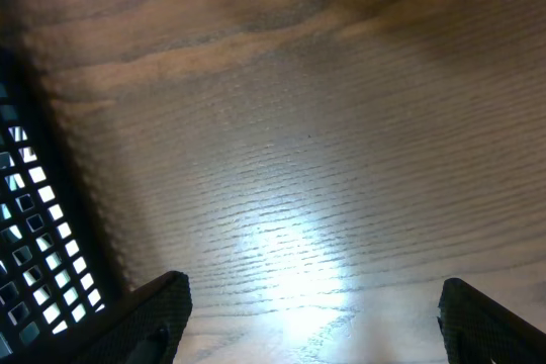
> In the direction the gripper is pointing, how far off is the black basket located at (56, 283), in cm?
7 cm.
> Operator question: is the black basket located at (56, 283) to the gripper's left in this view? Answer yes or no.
Yes.
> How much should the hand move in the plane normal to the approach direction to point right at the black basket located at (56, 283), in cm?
Left 15 cm, then down 6 cm.
